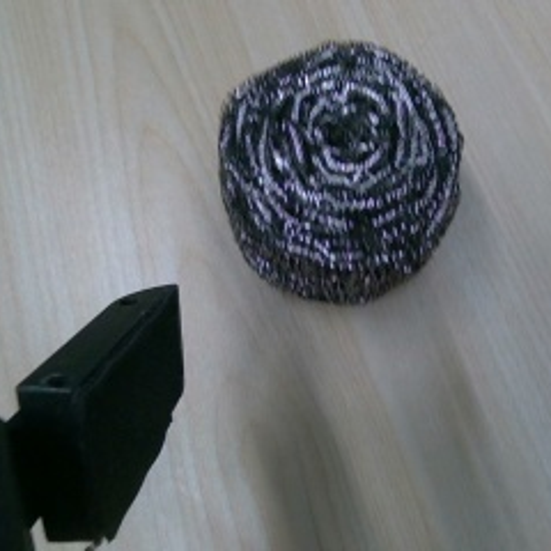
<question>What's the actual width across the steel scourer @ (338,166)?</question>
<answer>53 mm</answer>
<question>How far off is the steel scourer @ (338,166) from whoever took this picture?</question>
<answer>107 mm</answer>
